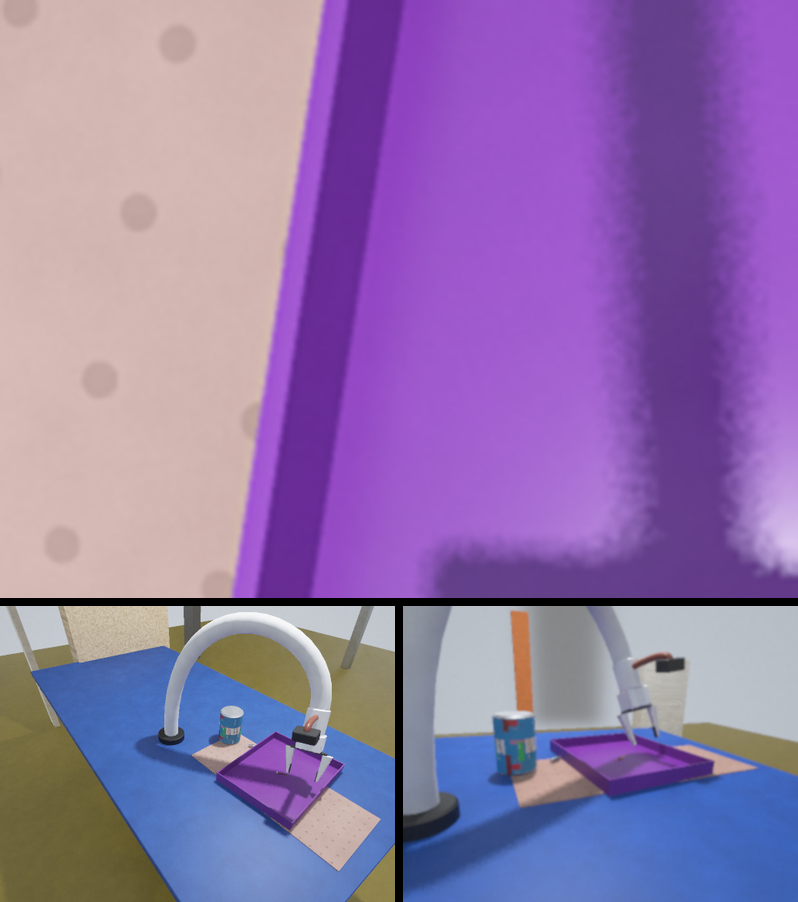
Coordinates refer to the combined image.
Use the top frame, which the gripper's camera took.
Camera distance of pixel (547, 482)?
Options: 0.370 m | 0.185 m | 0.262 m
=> 0.185 m
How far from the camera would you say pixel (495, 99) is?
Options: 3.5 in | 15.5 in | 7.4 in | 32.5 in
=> 7.4 in
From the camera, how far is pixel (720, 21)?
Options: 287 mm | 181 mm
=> 181 mm
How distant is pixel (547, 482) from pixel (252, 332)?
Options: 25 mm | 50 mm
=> 50 mm
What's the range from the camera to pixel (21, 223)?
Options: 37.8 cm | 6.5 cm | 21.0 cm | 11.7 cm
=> 21.0 cm
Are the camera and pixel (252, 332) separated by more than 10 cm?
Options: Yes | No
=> Yes
